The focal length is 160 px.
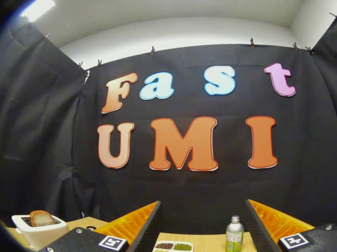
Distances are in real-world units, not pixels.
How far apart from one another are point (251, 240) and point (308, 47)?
1.698 meters

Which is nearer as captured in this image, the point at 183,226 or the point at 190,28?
the point at 183,226

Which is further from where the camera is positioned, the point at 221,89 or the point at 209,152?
the point at 221,89

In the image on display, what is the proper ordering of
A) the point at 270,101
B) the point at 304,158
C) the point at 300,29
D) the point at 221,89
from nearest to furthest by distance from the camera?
the point at 304,158 < the point at 270,101 < the point at 221,89 < the point at 300,29

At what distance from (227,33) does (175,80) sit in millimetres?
1369

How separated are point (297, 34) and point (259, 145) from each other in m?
2.294

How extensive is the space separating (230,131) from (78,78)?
149.6 centimetres

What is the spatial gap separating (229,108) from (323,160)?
0.644 metres

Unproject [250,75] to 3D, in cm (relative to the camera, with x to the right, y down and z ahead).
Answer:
(52.7, -40.5, 94.2)

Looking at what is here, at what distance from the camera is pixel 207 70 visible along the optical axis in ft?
3.454

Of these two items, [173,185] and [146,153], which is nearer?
[173,185]

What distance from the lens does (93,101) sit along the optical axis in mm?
1273

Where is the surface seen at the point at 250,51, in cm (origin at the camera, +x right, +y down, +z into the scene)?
(61.4, -71.3, 105.3)

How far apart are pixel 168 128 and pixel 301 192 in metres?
0.852

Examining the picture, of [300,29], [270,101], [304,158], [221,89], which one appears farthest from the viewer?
[300,29]

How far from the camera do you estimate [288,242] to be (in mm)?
45

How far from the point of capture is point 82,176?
3.375 ft

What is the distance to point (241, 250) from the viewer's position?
13.70 inches

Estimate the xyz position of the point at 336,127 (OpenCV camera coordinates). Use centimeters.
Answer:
(91.2, -0.9, 53.9)

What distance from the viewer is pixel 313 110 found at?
2.268ft

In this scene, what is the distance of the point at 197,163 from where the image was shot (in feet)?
2.595

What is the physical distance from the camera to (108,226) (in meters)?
0.090

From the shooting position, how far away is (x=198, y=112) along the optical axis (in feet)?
2.990
